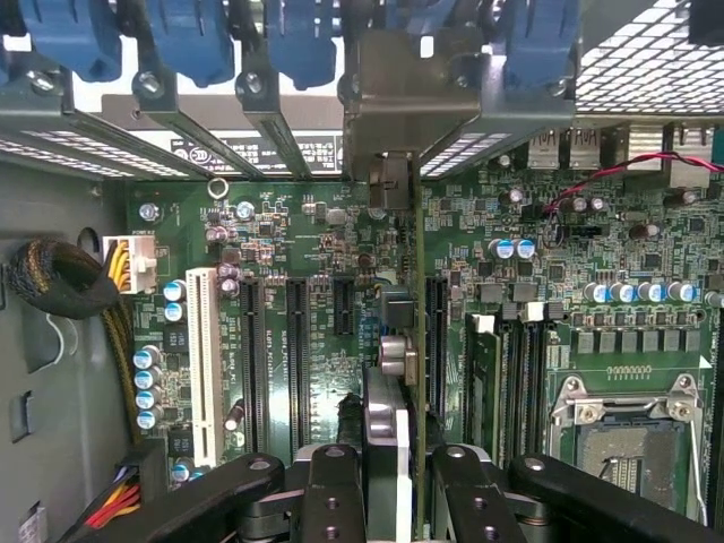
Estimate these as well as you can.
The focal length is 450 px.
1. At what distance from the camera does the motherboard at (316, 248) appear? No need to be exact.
That's 20 cm.
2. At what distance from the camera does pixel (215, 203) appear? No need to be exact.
That's 19 cm.
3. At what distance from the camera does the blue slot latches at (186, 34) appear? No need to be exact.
That's 7 cm.
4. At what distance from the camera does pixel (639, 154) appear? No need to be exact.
That's 17 cm.
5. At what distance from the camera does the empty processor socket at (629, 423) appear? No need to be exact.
That's 21 cm.
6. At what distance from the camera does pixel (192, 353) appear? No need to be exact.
That's 19 cm.
